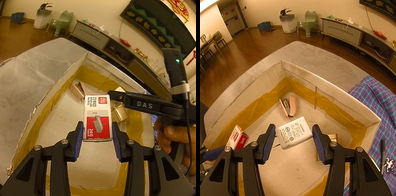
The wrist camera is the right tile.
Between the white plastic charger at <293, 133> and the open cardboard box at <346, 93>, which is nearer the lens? The white plastic charger
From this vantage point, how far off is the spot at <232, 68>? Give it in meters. Approximately 1.293 m
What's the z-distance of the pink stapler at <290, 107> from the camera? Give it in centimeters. Approximately 23.9 cm
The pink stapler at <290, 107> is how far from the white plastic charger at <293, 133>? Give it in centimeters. Approximately 13.7 cm
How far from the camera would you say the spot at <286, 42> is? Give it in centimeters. Approximately 146.2 cm
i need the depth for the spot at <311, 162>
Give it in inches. Approximately 6.9 in
